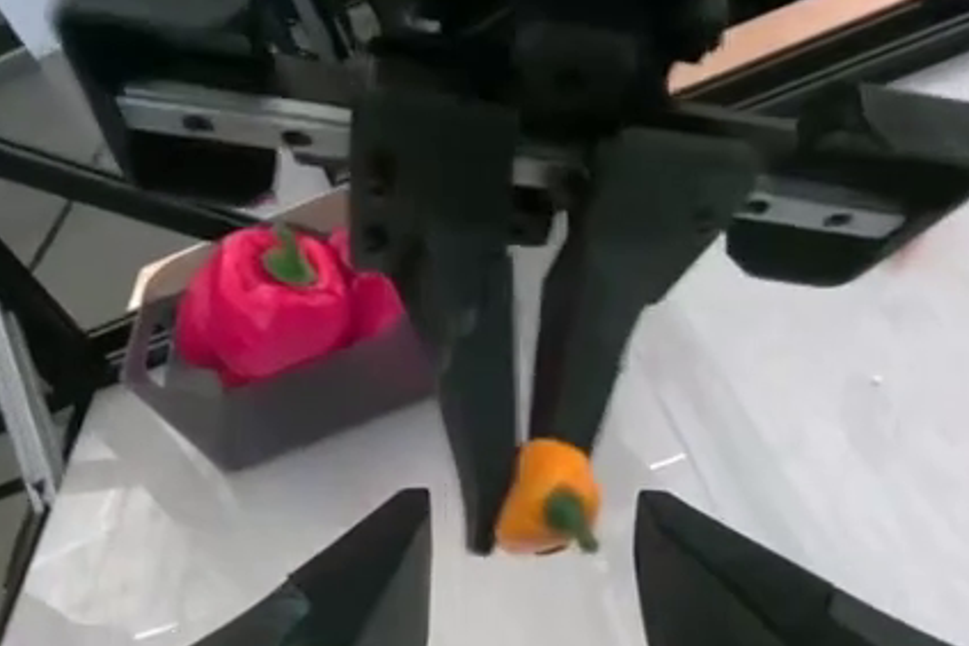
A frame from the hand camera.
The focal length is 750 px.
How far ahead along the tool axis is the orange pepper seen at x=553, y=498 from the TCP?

0.5in.

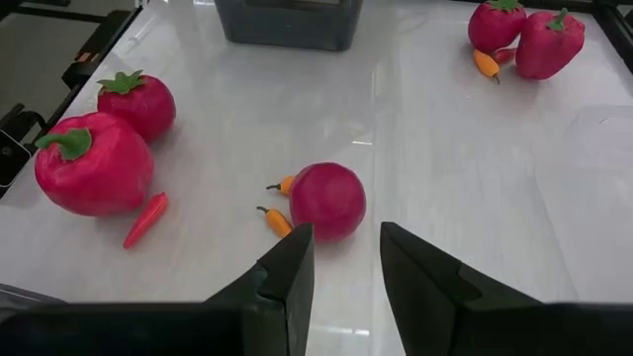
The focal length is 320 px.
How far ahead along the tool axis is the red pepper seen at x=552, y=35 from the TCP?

12.7in.

